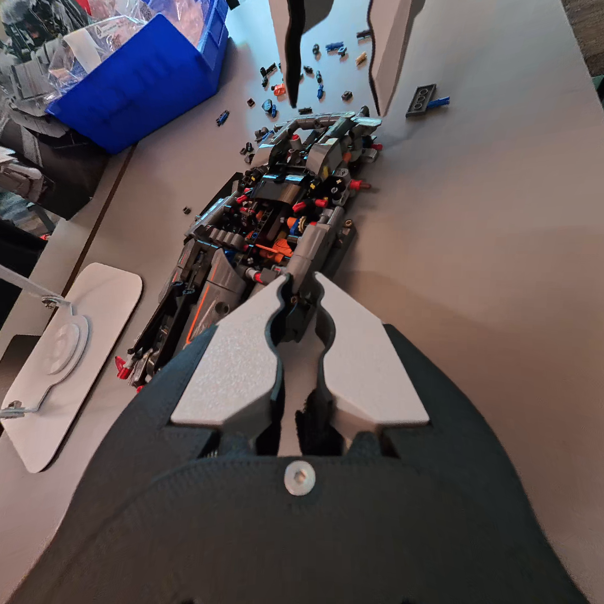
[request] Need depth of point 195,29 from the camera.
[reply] 41.0 cm.
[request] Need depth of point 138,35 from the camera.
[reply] 33.0 cm.
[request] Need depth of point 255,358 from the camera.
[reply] 8.0 cm.
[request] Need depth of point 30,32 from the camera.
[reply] 41.9 cm.
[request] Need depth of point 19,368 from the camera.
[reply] 35.4 cm.
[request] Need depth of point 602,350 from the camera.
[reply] 12.0 cm.
